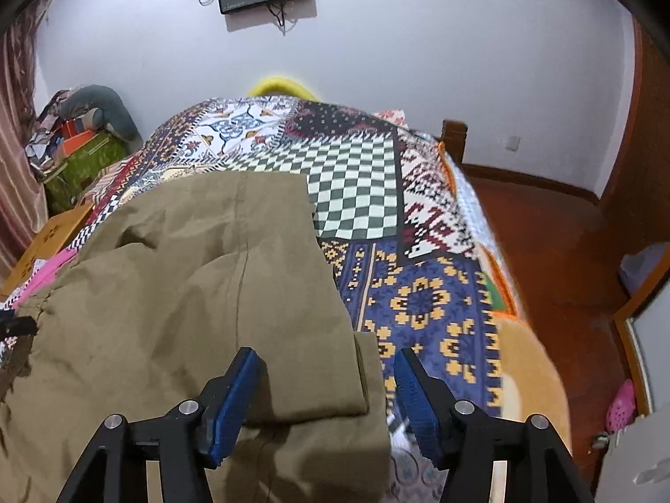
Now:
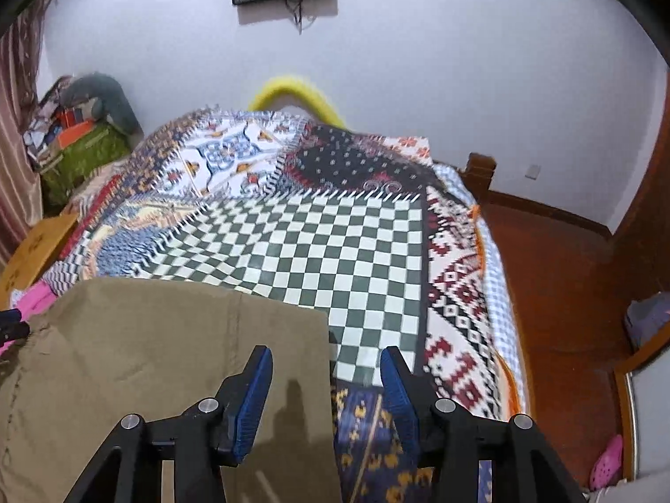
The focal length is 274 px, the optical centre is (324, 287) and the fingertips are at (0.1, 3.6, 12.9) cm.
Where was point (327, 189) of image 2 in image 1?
[320, 137]
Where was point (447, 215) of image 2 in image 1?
[414, 142]
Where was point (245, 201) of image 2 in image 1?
[256, 154]
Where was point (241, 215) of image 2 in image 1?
[254, 161]
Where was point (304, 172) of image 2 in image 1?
[301, 130]
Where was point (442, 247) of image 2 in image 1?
[410, 157]
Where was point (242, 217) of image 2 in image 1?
[255, 162]
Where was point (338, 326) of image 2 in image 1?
[332, 230]
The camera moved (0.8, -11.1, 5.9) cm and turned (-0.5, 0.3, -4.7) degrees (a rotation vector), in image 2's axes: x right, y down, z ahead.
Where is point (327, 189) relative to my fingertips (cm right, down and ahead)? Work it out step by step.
In image 1: (320, 137)
Lens distortion: too large to triangulate
Depth by eye ≈ 29.8 cm
Right of the camera ≈ 0.3 cm
Down from the camera ≈ -11.2 cm
From the fingertips = (right, down, depth) − fingertips = (0.3, -11.2, 29.8) − (0.1, 3.6, 12.9) = (0.2, -14.8, 16.9) cm
If I closed now, would that point be between the fingertips? no
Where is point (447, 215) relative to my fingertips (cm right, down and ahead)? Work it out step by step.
In image 1: (414, 142)
Lens distortion: too large to triangulate
Depth by eye ≈ 25.3 cm
Right of the camera ≈ 12.7 cm
Down from the camera ≈ -7.4 cm
From the fingertips = (right, down, depth) − fingertips = (12.7, -7.4, 25.3) − (0.1, 3.6, 12.9) = (12.6, -11.0, 12.4) cm
If I closed now, would that point be between the fingertips? no
